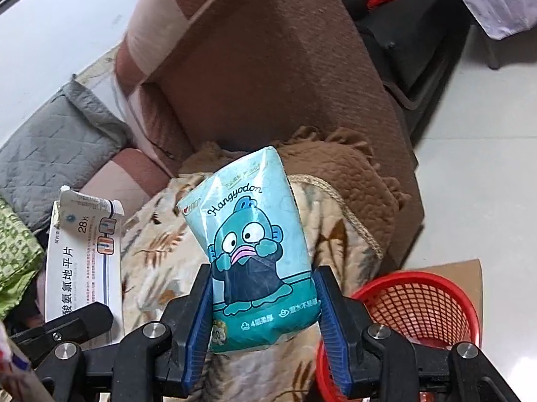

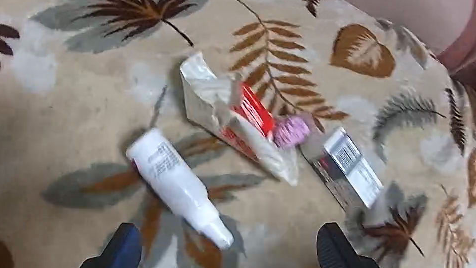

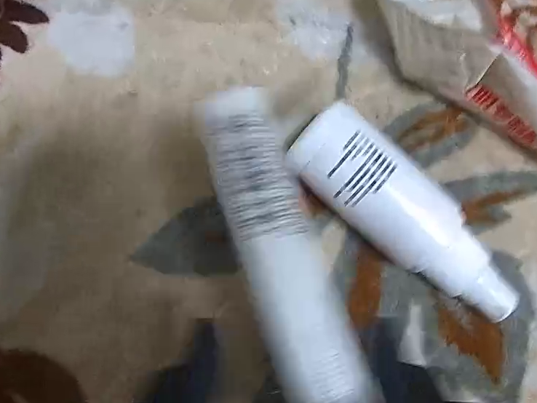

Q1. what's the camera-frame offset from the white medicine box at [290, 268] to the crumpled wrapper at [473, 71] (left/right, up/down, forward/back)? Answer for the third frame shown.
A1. 6.8 cm right, 6.9 cm up and 3.1 cm forward.

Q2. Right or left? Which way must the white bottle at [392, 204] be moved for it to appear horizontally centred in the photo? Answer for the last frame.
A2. Left.

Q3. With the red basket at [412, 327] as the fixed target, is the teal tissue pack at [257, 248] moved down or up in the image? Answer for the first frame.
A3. Down.

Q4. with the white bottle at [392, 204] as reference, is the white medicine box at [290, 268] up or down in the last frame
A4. Down.

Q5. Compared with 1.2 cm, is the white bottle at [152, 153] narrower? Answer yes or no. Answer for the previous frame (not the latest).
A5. No.

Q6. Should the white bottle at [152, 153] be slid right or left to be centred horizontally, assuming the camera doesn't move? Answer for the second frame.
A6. Right.

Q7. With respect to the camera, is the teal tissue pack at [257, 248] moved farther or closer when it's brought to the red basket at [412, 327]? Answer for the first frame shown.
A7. Farther.

